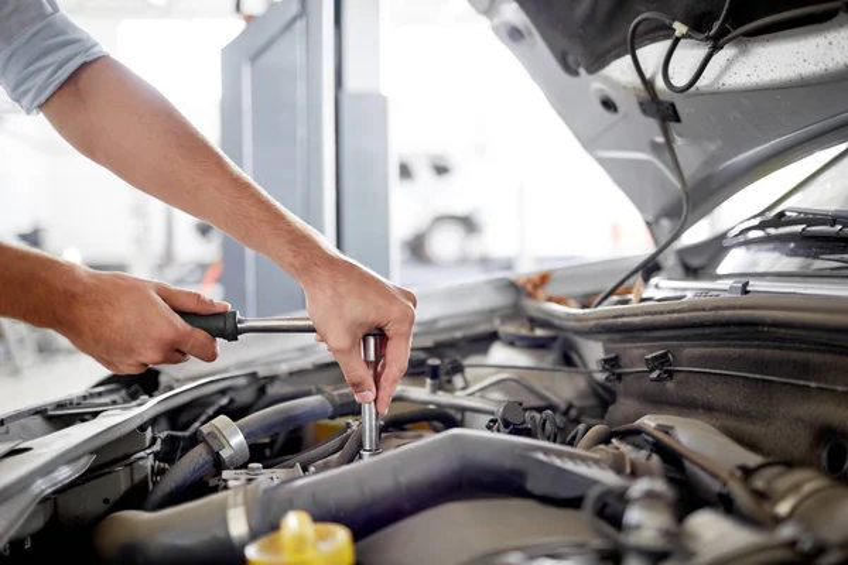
how long is the thing, the hose clamp at (225, 441)
4.8 cm.
